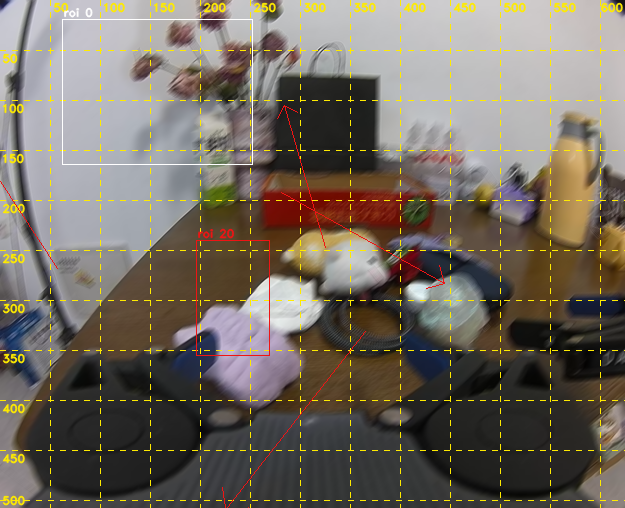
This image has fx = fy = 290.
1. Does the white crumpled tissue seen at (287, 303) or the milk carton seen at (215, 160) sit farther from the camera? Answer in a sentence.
Comparing how far the white crumpled tissue seen at (287, 303) and the milk carton seen at (215, 160) are from the camera, the farther is the milk carton.
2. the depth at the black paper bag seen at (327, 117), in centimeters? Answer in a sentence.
Along the camera's viewing axis, the black paper bag seen at (327, 117) is 65.7 centimetres out.
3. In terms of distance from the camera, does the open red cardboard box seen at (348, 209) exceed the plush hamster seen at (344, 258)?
yes
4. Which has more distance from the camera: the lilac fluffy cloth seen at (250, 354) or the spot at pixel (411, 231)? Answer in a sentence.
Out of the spot at pixel (411, 231) and the lilac fluffy cloth seen at (250, 354), the one further from the camera is the spot at pixel (411, 231).
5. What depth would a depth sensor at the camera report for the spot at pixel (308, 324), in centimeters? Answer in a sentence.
The distance from the camera to the spot at pixel (308, 324) comes out to 26.5 centimetres.
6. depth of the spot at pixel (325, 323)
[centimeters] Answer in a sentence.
The spot at pixel (325, 323) is at a depth of 25.8 centimetres.
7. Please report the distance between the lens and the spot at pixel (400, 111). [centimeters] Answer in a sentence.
The spot at pixel (400, 111) lies at roughly 75.0 centimetres from the camera.
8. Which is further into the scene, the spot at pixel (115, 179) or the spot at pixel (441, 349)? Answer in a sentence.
Out of the spot at pixel (115, 179) and the spot at pixel (441, 349), the one further from the camera is the spot at pixel (115, 179).
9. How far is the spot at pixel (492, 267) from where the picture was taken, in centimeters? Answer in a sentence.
Seen from the camera, the spot at pixel (492, 267) lies at a depth of 38.9 centimetres.
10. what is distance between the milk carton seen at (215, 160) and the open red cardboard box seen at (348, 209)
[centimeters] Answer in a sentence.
The 3D distance between the milk carton seen at (215, 160) and the open red cardboard box seen at (348, 209) comes to 35.2 centimetres.
